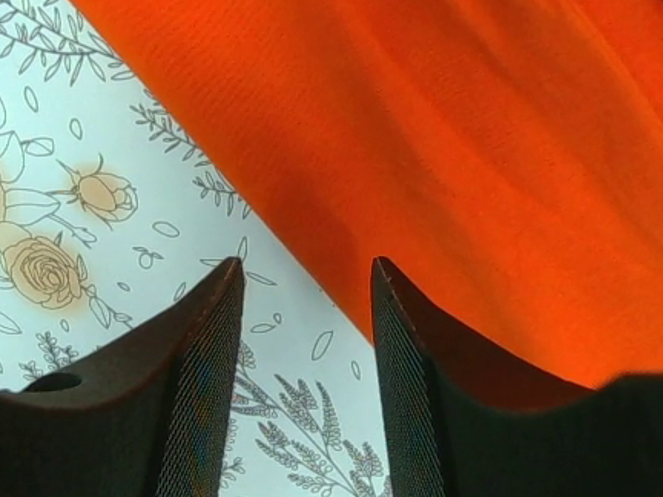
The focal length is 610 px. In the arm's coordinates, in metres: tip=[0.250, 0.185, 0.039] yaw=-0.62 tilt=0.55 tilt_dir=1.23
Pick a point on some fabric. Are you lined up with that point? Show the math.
Fabric: at (485, 54)
Going straight down, the gripper lands at: (318, 234)
Error right in the picture ≈ 0.040 m
Error up in the picture ≈ 0.051 m
Picture right, in the arm's axes = (cos(yaw), sin(yaw)) = (cos(-0.62), sin(-0.62)) = (0.814, -0.581)
Picture up, in the arm's axes = (-sin(yaw), cos(yaw)) = (0.581, 0.814)
Move = error right · picture right + error up · picture up = 0.040 · (0.814, -0.581) + 0.051 · (0.581, 0.814) = (0.062, 0.018) m
Target = tip + move = (0.250, 0.185) + (0.062, 0.018) = (0.312, 0.203) m
Length of the move = √(0.062² + 0.018²) = 0.065 m
Lined up (within 0.02 m)? 0.065 ≥ 0.02, so no
